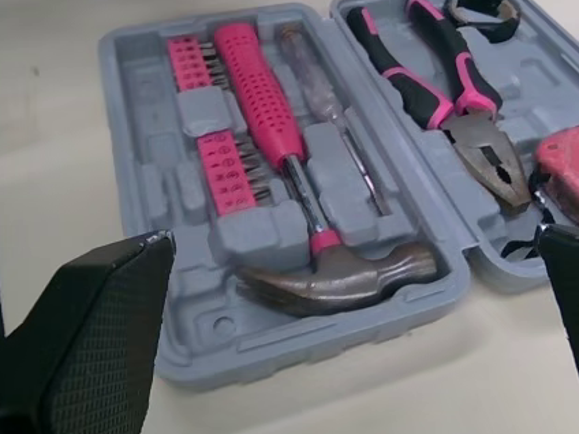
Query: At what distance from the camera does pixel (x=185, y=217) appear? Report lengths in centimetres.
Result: About 22.3 centimetres.
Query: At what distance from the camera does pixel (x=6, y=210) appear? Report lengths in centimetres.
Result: About 24.2 centimetres.
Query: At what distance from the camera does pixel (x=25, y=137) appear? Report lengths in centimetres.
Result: About 26.8 centimetres.
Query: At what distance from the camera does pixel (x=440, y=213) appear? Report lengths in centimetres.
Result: About 21.9 centimetres.
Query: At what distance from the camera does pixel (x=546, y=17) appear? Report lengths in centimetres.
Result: About 29.6 centimetres.
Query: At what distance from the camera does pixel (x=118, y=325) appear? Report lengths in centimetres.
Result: About 7.6 centimetres.
